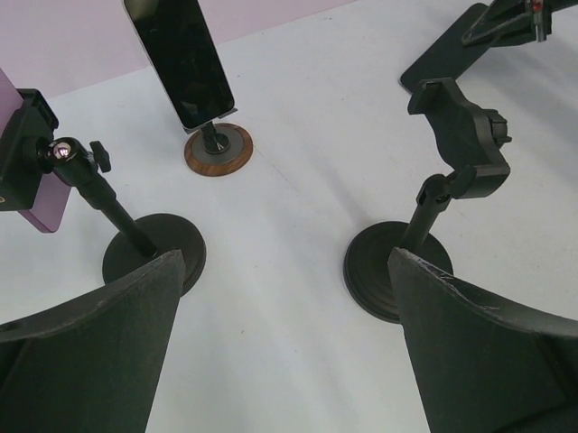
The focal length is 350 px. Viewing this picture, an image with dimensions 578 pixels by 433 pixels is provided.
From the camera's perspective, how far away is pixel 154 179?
0.459m

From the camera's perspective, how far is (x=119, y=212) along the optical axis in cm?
31.1

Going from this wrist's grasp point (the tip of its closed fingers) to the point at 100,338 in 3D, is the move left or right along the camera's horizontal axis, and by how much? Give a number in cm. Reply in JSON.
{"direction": "left", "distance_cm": 4.5}

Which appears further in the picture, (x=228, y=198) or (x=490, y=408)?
(x=228, y=198)

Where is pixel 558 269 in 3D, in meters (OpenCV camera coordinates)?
(0.280, 0.052, 0.367)

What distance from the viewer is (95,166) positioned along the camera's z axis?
26.3 centimetres

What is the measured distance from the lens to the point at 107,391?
0.089m

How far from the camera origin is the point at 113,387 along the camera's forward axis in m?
0.091

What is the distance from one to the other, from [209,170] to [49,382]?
0.401 metres

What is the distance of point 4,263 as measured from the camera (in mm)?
402

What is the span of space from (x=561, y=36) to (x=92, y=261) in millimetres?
780

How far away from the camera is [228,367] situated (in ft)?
1.083

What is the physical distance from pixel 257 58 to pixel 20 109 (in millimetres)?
416

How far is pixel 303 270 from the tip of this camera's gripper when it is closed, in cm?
23.4

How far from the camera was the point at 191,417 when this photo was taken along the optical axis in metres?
0.309

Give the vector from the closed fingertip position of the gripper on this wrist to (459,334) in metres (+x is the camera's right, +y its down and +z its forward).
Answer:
(0.046, 0.012, -0.058)

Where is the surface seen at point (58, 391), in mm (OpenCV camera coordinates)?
(-47, 35, 70)

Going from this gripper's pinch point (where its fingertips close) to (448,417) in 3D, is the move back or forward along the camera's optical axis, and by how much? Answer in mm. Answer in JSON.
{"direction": "back", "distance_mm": 50}

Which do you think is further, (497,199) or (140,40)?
(497,199)

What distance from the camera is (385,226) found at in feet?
1.283

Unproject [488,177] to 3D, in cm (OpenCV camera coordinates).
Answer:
(10.6, -2.3, 18.9)

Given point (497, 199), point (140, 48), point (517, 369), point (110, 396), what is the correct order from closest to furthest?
point (517, 369), point (110, 396), point (497, 199), point (140, 48)

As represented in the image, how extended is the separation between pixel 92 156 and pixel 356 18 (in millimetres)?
561

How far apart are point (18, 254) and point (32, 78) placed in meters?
0.291

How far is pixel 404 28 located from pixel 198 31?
0.409m

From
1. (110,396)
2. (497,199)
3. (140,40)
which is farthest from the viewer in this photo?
(497,199)

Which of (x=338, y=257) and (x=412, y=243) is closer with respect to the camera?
(x=412, y=243)
